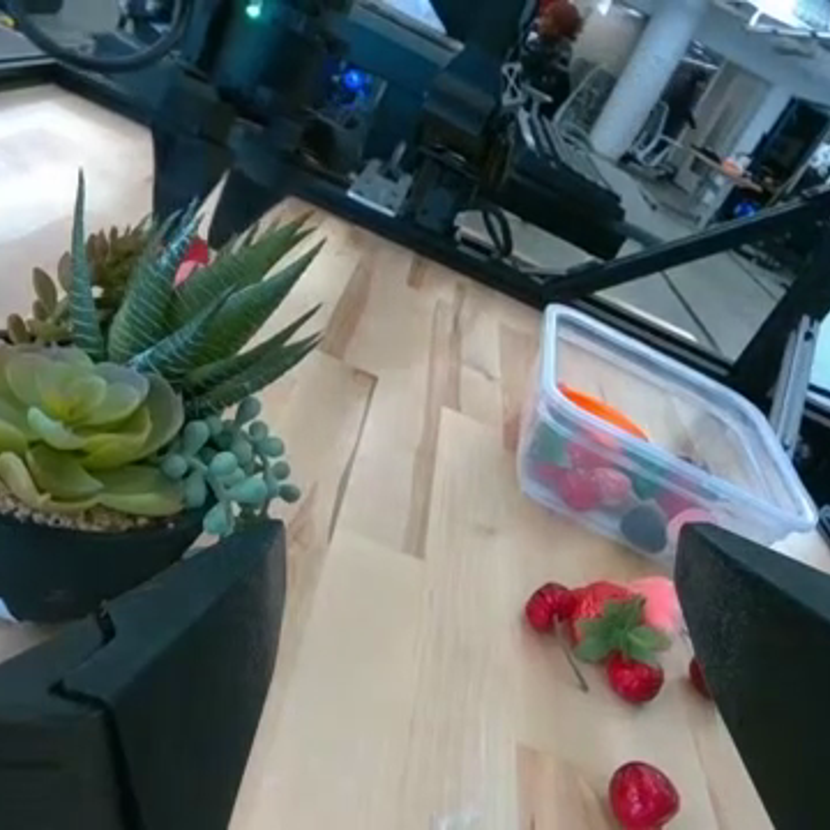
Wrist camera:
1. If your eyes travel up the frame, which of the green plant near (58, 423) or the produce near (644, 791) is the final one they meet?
The green plant.
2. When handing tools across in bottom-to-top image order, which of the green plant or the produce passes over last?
The green plant.
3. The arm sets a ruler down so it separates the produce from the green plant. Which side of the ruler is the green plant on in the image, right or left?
Left.
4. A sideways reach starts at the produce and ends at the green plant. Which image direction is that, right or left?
Left.
